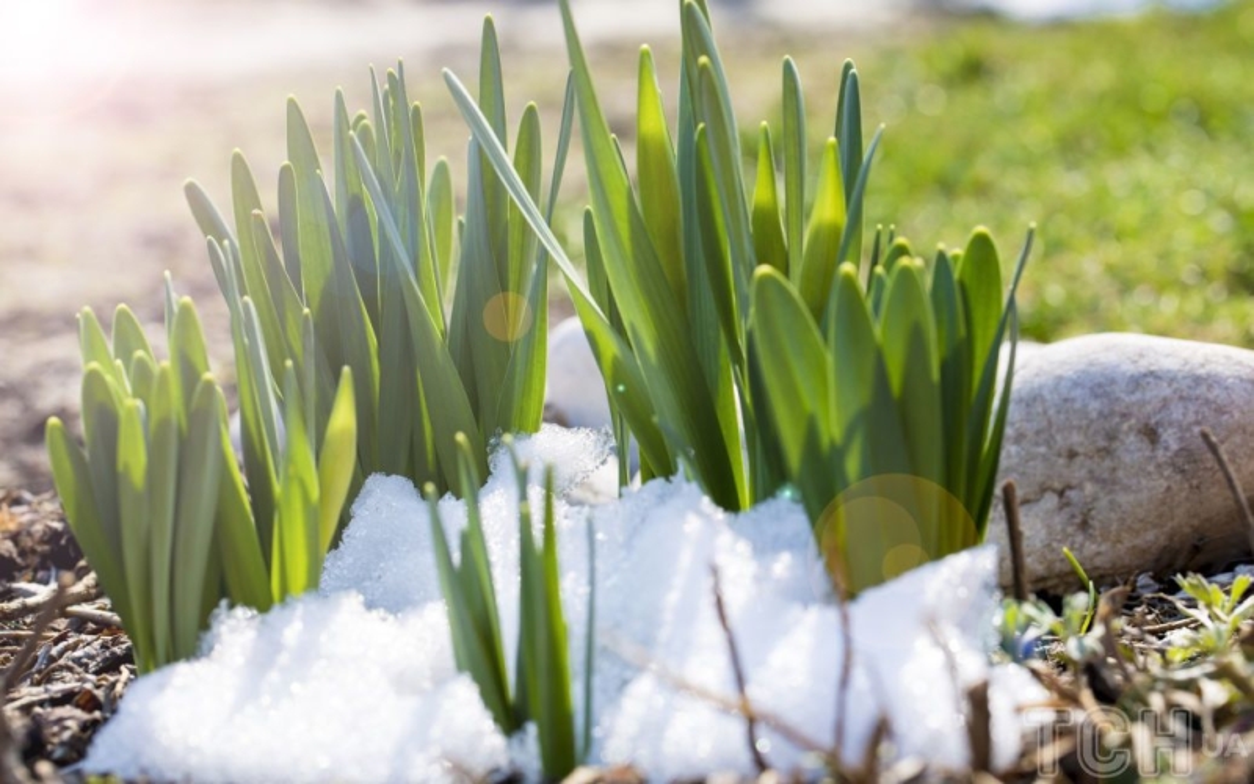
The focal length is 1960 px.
The dry twig at [737, 673] is how far from the camera (centimeters)? Answer in a sentence.

It's about 56.2 centimetres away.

between point [491, 281] and point [140, 590] which is further from camera
Answer in a sentence.

Point [491, 281] lies farther out.

Guess how far the narrow green leaf at [163, 507] is from the lens. (in centimeters) Tell me briefly.

Roughly 61.8 centimetres from the viewpoint.

Tell me the distance from the camera to point [875, 518]. (in centimeters) Tell me briefly.

63.1 centimetres or so.

What's the z-distance of point [775, 207] from the camera (centimeters)? Tell me briefly.

68.7 centimetres or so.

Straight-line distance, the dry twig at [737, 673] to the narrow green leaf at [163, 507] (centimeters)? Tell me briefly.

About 19.1 centimetres.

